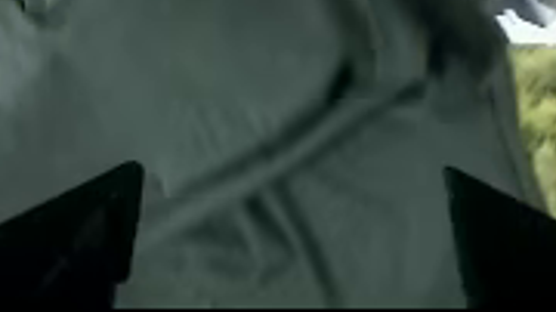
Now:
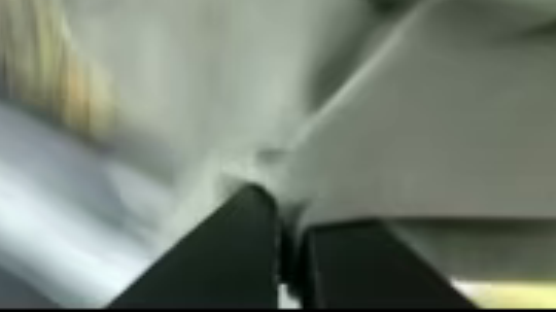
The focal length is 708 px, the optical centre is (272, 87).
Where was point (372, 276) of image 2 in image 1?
on the gripper
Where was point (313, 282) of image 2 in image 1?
on the gripper
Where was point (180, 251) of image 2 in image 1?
on the gripper
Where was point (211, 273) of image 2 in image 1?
on the gripper
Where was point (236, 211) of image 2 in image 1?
on the gripper
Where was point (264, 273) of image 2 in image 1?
on the gripper
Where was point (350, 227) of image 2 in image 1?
on the gripper
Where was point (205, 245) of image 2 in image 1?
on the gripper
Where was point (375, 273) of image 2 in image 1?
on the gripper
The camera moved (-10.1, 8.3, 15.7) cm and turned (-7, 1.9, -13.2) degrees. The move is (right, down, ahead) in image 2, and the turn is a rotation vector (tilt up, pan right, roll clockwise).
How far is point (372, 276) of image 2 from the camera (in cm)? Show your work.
In image 1: it moves with the camera, so can't triangulate
Depth by eye ≈ 10.8 cm
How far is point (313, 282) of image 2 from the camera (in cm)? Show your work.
In image 1: it moves with the camera, so can't triangulate
Depth by eye ≈ 11.3 cm
